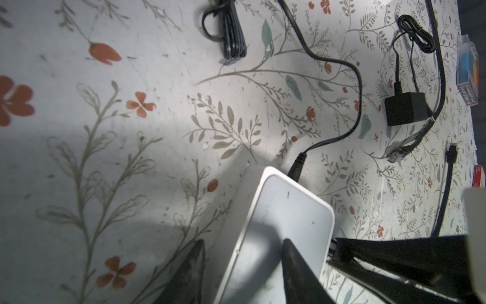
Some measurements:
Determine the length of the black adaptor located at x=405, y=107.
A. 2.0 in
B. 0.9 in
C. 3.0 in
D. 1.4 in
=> A.
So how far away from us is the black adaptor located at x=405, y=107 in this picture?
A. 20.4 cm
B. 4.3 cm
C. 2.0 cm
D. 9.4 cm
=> A.
